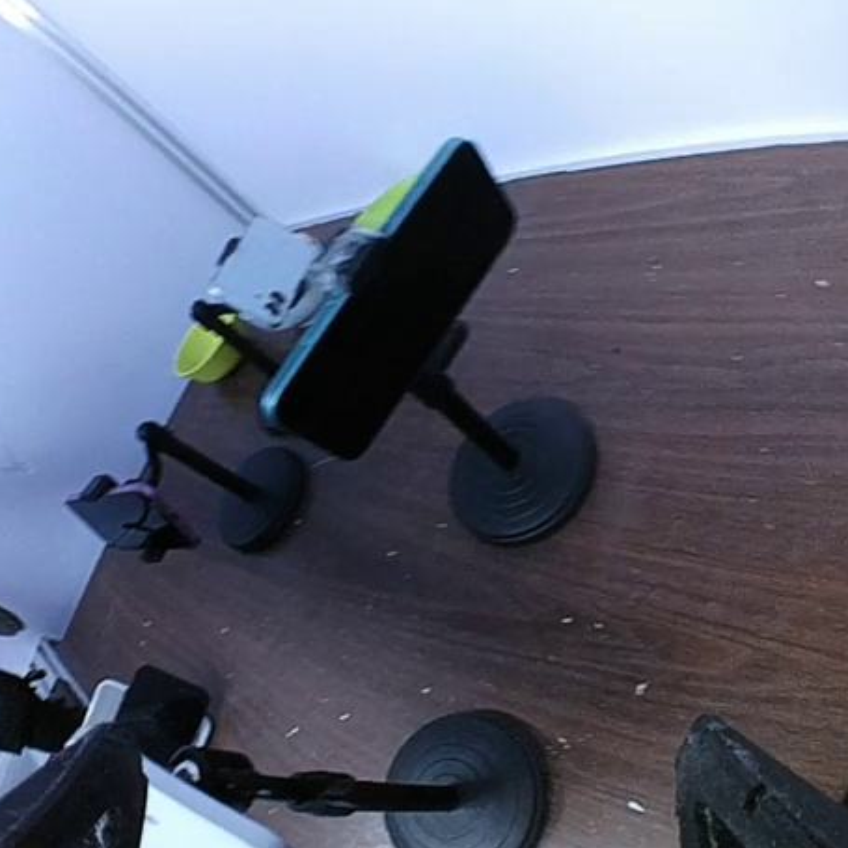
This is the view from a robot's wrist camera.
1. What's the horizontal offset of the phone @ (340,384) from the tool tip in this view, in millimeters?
Best guess: 26 millimeters to the left.
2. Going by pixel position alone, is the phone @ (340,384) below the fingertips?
No.
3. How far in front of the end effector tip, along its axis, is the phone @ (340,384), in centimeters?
The phone @ (340,384): 18.5 centimeters.
